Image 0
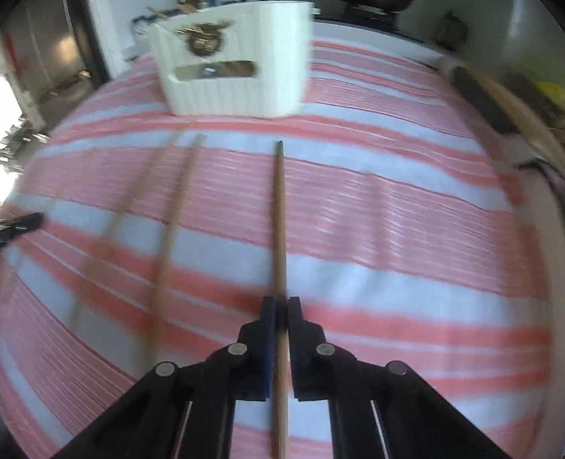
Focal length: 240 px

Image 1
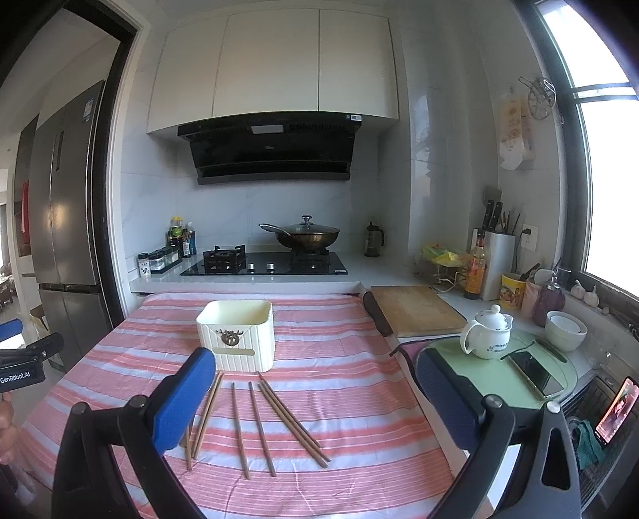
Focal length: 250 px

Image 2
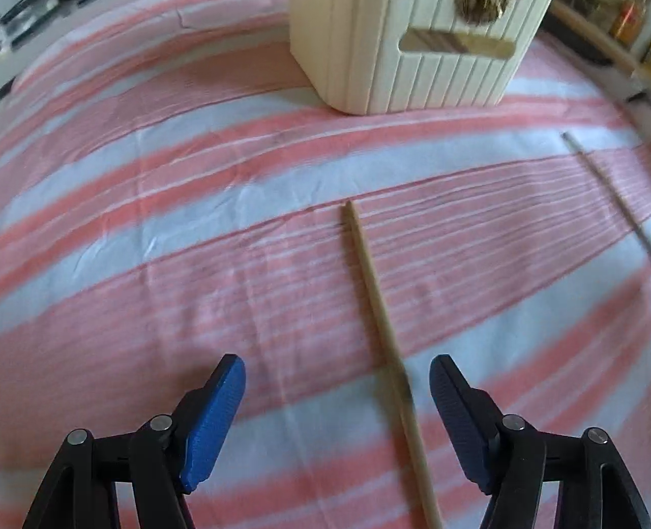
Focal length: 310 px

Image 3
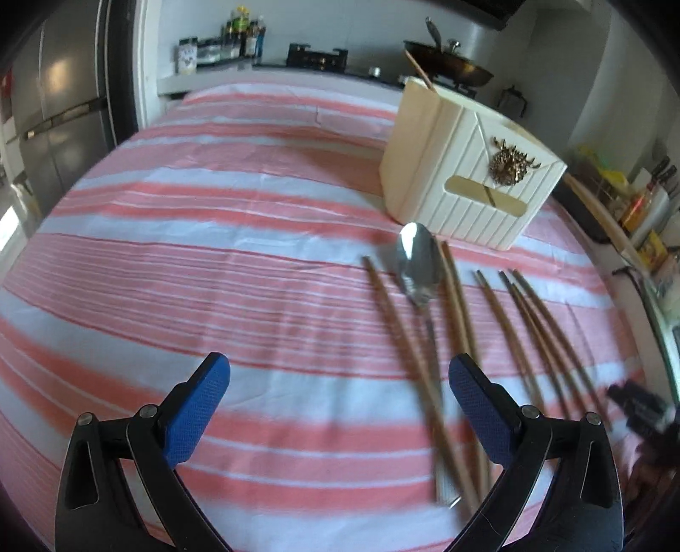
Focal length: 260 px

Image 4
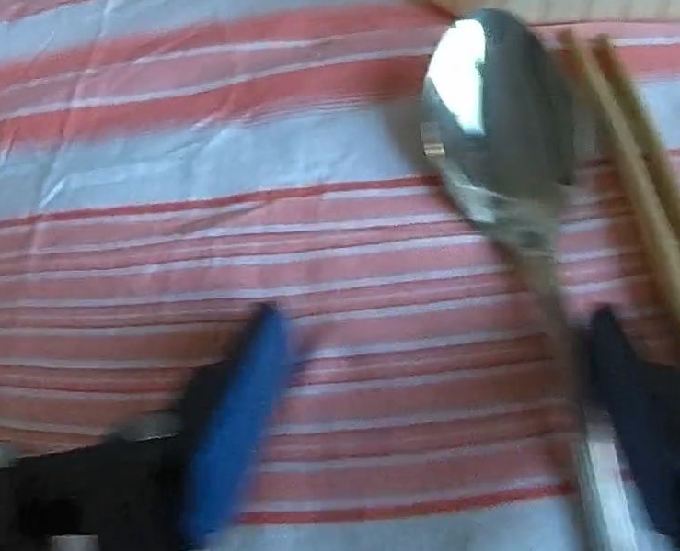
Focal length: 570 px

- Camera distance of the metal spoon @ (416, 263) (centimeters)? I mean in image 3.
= 18.8
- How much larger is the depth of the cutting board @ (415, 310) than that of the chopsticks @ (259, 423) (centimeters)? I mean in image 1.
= 27.2
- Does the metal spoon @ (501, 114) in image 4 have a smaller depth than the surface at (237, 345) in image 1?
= Yes.
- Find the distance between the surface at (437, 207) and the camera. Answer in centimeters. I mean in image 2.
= 15.7
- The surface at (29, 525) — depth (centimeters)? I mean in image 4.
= 7.0
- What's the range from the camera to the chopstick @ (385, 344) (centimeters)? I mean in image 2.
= 12.7
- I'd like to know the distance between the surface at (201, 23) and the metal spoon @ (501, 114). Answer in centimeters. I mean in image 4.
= 11.6
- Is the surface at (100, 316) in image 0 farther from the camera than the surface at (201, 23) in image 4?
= No.
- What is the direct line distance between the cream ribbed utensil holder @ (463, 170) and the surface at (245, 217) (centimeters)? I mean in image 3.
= 18.2
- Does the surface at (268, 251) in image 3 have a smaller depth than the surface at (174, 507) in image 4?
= No.
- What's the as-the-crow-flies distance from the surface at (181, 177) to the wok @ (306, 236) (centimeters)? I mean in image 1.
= 93.7
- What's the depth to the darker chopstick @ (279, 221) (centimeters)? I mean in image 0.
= 15.4
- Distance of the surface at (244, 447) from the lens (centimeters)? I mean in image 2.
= 10.6
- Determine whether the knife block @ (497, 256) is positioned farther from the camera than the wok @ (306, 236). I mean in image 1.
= No.
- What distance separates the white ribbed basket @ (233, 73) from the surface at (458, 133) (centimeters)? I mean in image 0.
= 26.6
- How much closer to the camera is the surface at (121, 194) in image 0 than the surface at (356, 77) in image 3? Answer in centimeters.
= 34.3
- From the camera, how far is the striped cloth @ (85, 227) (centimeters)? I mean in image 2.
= 14.4
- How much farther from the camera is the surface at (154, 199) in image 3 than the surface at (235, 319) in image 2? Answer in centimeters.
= 6.9
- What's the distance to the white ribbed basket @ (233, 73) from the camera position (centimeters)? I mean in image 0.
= 18.2
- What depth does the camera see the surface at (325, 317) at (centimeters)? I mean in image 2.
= 13.1
